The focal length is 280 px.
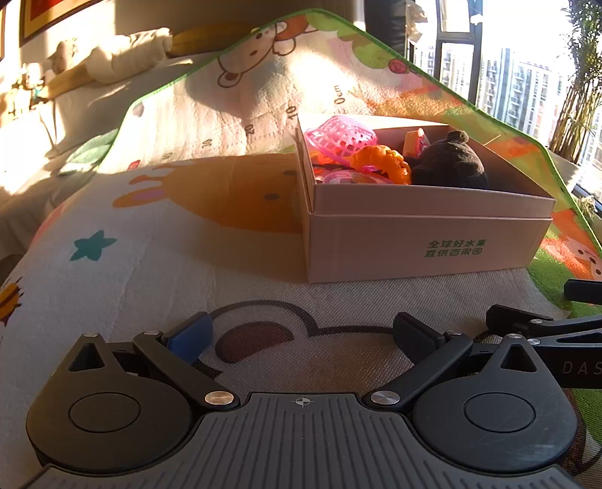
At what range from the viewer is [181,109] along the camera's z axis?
0.611m

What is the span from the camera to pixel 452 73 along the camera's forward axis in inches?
94.62

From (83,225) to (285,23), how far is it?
605 millimetres

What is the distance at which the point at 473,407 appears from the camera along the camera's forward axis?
4.9 cm

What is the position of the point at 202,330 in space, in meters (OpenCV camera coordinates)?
(-0.048, 0.040, 0.127)

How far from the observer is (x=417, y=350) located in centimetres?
10.8

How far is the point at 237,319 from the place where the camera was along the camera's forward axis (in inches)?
6.29

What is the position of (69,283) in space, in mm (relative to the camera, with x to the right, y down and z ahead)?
(-184, 28, 165)

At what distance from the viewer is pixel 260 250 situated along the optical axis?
0.687ft

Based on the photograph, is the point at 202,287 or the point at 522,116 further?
the point at 522,116

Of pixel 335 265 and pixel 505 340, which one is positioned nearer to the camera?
pixel 505 340

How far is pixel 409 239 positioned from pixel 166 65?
4.017 feet

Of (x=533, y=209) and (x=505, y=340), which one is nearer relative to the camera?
(x=505, y=340)

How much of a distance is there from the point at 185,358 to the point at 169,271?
0.336ft

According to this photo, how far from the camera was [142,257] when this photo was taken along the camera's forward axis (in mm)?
197

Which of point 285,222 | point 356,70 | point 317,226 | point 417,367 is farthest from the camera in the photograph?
point 356,70

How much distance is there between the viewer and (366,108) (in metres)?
0.512

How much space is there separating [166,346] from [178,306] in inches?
3.11

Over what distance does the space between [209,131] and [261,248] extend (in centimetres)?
49.6

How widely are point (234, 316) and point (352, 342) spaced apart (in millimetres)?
70

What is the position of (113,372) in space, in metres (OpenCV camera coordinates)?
(-0.053, 0.035, 0.061)

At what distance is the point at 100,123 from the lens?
3.058 ft

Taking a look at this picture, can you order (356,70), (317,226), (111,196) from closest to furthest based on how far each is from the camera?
(317,226) < (111,196) < (356,70)
